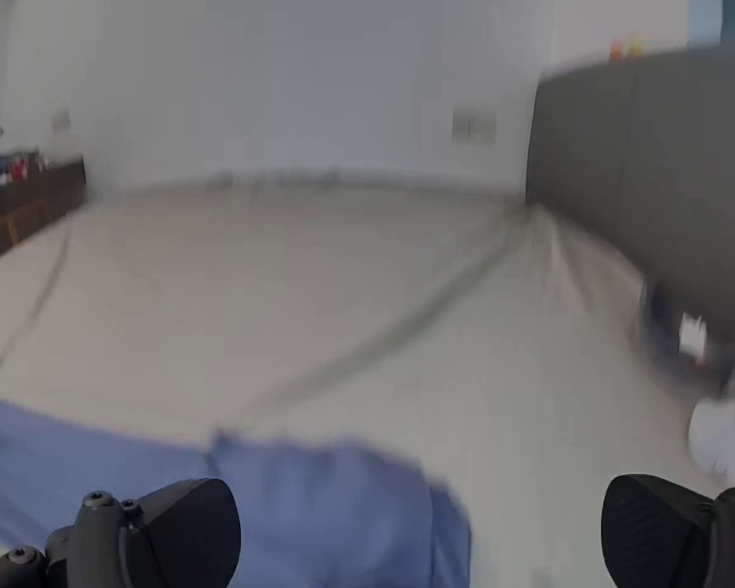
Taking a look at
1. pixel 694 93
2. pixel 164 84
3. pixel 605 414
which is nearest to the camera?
pixel 605 414

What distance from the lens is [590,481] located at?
23.5 centimetres

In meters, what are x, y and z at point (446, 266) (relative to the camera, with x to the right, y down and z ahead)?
(0.154, -0.055, 0.679)

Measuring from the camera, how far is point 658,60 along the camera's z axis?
1.423 ft

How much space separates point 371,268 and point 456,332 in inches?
10.09

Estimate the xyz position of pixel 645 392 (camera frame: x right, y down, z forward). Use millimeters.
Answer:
(337, 118, 325)

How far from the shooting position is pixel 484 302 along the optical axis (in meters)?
0.543

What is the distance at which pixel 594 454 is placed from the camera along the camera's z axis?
0.261 meters

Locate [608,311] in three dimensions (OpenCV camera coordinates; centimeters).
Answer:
(41.4, 2.6, 50.8)

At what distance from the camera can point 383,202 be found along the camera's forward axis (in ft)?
4.042

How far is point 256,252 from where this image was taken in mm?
760

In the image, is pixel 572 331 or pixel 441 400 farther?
pixel 572 331

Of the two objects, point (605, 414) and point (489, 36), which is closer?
point (605, 414)

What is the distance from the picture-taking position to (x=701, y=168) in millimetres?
373

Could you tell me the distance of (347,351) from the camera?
0.430 m

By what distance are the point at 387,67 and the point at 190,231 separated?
3.143 feet

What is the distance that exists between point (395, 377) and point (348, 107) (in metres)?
1.266

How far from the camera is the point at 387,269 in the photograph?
26.17 inches

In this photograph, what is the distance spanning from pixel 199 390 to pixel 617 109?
976 mm

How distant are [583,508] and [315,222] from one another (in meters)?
0.913

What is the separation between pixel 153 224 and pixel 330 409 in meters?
1.062

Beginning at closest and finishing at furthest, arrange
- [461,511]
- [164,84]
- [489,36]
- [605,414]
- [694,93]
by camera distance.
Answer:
1. [461,511]
2. [605,414]
3. [694,93]
4. [489,36]
5. [164,84]

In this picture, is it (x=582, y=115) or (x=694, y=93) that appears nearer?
(x=694, y=93)
